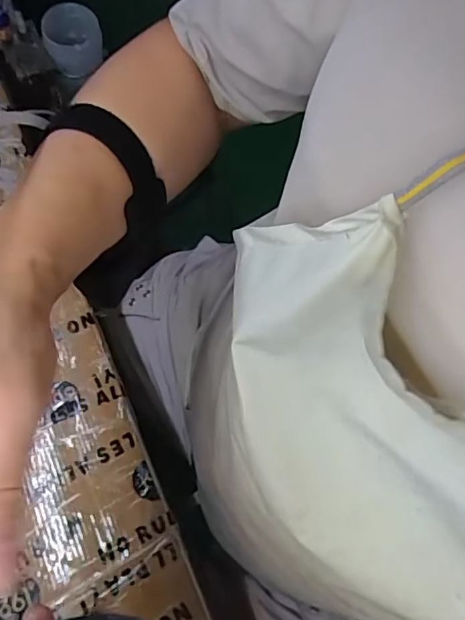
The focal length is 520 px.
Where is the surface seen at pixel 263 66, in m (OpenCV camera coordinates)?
(0.017, -0.134, 0.290)

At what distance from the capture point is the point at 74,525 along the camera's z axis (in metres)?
0.419

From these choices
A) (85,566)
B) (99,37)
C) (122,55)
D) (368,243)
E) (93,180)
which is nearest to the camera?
(368,243)

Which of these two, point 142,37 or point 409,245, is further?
point 142,37

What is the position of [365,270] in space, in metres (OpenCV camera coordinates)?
(0.058, -0.017, 0.232)

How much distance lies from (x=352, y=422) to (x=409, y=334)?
0.071m

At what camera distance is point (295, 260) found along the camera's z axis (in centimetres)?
25.4

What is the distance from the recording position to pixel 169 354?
1.828 ft

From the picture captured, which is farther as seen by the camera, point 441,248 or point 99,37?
point 99,37

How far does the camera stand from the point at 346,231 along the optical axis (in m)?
0.229

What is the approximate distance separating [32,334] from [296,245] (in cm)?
12.8

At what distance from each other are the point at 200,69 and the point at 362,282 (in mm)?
180

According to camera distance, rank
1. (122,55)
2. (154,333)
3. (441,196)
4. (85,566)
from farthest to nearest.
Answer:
(154,333) > (85,566) > (122,55) > (441,196)

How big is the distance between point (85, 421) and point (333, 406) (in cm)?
24.9

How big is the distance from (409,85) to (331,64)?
0.047 meters

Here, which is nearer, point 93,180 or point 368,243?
point 368,243

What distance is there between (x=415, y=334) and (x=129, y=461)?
29.5 centimetres

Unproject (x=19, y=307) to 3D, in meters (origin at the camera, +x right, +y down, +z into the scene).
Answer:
(-0.087, -0.001, 0.210)

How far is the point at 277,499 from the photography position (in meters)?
0.293

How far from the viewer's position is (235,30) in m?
0.285

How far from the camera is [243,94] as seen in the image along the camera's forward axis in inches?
12.59

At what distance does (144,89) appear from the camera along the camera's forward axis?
0.313m

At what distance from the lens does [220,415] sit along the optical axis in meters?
0.348
